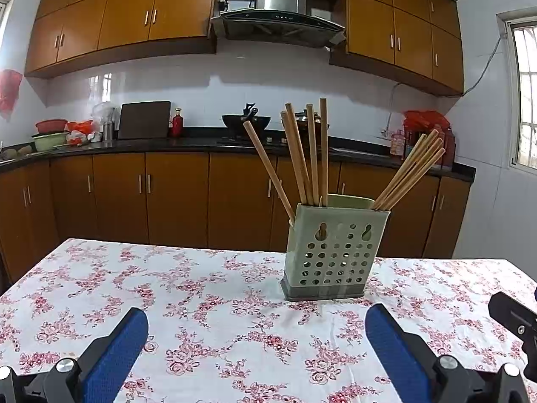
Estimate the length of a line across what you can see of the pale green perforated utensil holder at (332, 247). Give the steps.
Real span ≈ 15.6 cm
Opposite edges: (327, 299), (343, 195)
Span in pixels = √((343 - 327)² + (299 - 195)²) = 105 px
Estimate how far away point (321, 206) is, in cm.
31.7
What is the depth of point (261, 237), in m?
1.60
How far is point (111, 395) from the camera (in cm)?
7.0
